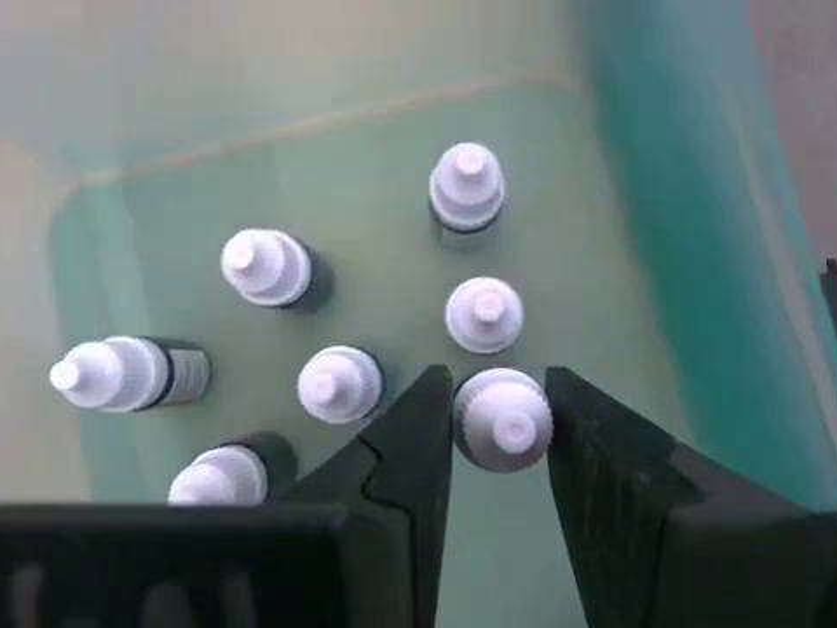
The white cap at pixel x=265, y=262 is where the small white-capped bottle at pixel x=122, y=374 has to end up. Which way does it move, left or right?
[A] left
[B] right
B
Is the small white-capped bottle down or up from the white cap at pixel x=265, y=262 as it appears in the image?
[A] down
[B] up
A
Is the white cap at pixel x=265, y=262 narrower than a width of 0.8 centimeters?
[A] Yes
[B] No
B
